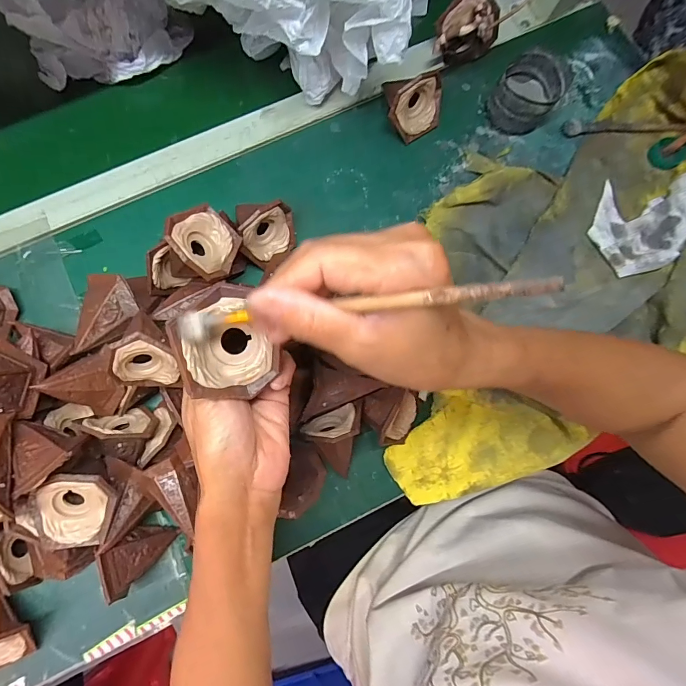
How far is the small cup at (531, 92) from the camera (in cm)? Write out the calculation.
Opposite edges: (554, 55), (498, 131)
True span ≈ 10.7 cm
Apparent span = √((554 - 498)² + (131 - 55)²) = 94 px
Focal length ≈ 390 px
Distance from the camera = focal length × true span / apparent span = 390 × 10.7 / 94 = 44.4 cm
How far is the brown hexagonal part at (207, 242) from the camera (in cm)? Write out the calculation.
Opposite edges: (175, 214), (225, 277)
True span ≈ 7.2 cm
Apparent span = √((225 - 175)² + (277 - 214)²) = 80 px
Distance from the camera = focal length × true span / apparent span = 390 × 7.2 / 80 = 35.1 cm
